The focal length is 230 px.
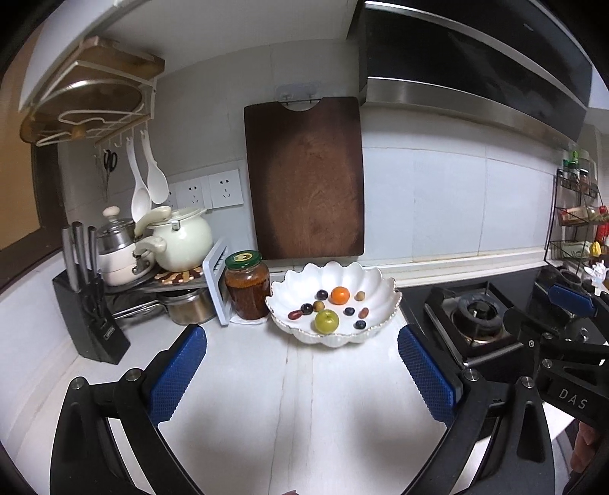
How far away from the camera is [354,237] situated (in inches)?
21.91

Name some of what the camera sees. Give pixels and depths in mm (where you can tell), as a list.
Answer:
- dark cutting board [305, 179]: 511 mm
- knife block [90, 324]
- cream pot [183, 240]: 456 mm
- green apple [326, 321]: 430 mm
- green lid [243, 259]: 484 mm
- white scalloped bowl [375, 276]: 546 mm

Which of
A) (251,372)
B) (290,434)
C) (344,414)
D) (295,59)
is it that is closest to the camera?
(290,434)

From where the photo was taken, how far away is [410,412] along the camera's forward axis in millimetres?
265

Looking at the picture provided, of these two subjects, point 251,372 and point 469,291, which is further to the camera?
point 469,291

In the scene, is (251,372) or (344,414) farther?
(251,372)

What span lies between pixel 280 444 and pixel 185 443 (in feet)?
0.483

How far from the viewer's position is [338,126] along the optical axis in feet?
1.500

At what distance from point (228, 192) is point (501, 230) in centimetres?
84.1

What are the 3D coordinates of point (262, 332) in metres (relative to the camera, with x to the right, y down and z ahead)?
(-0.085, 0.158, 0.482)

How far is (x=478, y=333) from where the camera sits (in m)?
0.341

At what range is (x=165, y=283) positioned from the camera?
17.67 inches

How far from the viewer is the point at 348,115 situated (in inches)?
17.53

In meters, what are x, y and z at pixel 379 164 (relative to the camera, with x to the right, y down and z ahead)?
(0.189, -0.227, 0.513)

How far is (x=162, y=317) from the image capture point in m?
0.545

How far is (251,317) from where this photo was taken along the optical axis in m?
0.515

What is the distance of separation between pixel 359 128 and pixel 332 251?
11.87 inches

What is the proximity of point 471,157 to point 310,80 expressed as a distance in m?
0.474
